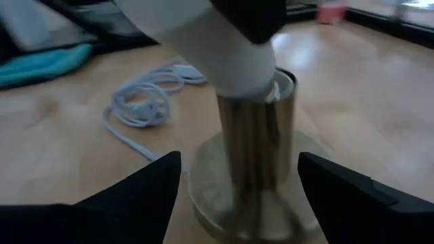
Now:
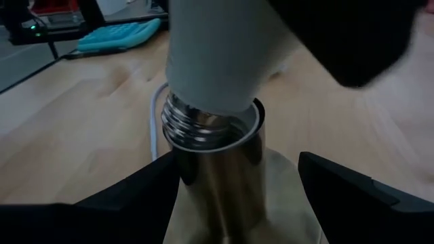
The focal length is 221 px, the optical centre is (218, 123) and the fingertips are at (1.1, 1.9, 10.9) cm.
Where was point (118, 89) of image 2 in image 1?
[52, 117]
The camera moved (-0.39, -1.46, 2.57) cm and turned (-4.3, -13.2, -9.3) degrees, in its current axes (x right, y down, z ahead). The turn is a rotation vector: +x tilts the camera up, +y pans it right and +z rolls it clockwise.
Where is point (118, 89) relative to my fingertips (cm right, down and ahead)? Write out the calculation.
Same point in image 1: (52, 117)
Lens distortion: small
Corrected for the turn = (52, 117) rotated by (4.3, 13.2, 9.3) degrees = (124, 82)
Parallax in y = 82 - 89 = -7 px, too small to triangulate
Depth by eye ~ 30.2 cm
Right of the camera = (x - centre x) * depth / focal length = (118 - 218) * 30.2 / 221 = -13.7 cm
Down from the camera = (y - centre y) * depth / focal length = (89 - 123) * 30.2 / 221 = -4.6 cm
From the fingertips = (right, down, depth) - fingertips = (-13.7, -4.6, 30.2) - (1.1, 1.9, 10.9) = (-14.8, -6.5, 19.3) cm
If I closed now, would that point be between the fingertips? no
